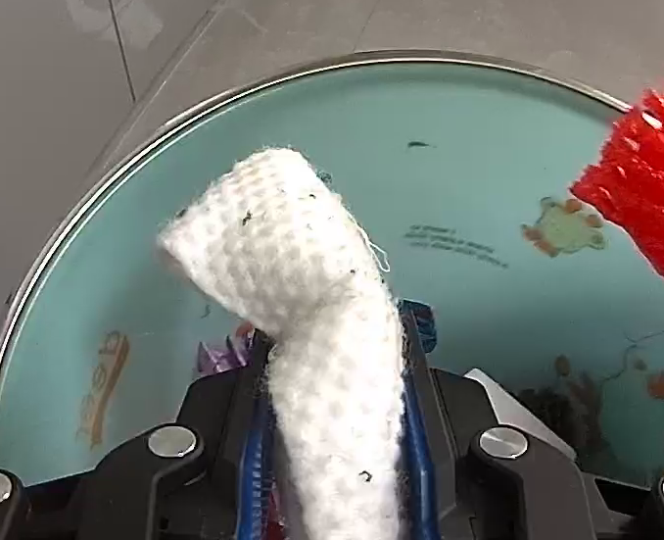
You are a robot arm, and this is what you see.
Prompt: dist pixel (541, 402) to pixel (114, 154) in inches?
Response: The straight-line distance between pixel (541, 402) and pixel (114, 154) is 28.0 in.

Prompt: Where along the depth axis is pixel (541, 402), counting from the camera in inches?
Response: Pixel (541, 402) has a depth from the camera of 10.4 in.

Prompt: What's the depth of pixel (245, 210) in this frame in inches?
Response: The depth of pixel (245, 210) is 4.4 in.

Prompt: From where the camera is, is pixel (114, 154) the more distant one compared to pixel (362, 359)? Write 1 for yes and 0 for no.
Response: 1

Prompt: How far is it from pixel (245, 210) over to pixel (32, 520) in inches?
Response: The direct distance between pixel (245, 210) and pixel (32, 520) works out to 2.6 in.

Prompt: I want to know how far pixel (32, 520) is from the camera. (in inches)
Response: Pixel (32, 520) has a depth from the camera of 2.8 in.

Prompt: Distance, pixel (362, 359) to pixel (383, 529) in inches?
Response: The segment joining pixel (362, 359) and pixel (383, 529) has a length of 1.0 in.

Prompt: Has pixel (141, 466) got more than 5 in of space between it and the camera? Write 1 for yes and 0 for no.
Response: 0

